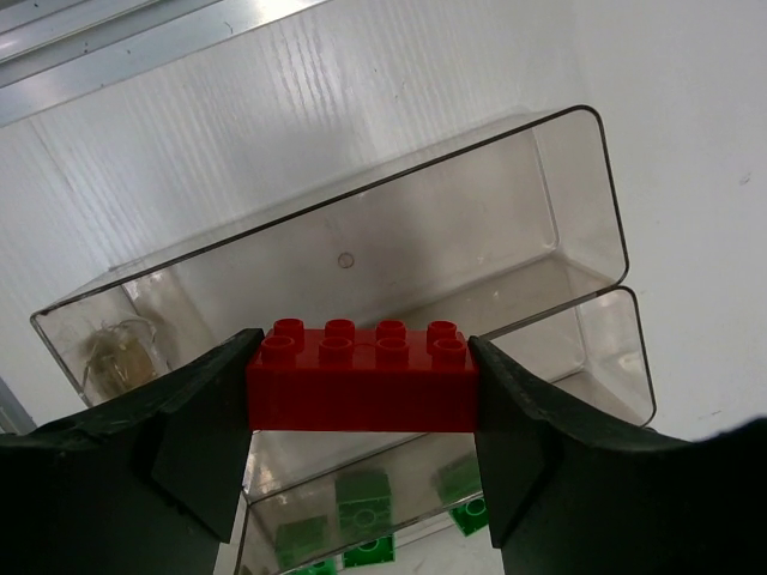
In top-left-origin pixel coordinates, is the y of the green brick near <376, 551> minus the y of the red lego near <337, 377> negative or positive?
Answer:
positive
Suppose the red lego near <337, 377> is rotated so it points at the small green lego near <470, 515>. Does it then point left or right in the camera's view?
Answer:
right
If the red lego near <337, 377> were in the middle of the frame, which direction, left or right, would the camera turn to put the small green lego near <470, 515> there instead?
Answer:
right
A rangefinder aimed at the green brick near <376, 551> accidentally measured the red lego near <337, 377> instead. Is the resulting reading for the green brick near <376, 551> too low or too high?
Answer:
too low
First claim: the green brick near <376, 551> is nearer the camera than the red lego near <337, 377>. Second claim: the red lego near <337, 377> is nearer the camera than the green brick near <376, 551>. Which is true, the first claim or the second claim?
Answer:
the second claim
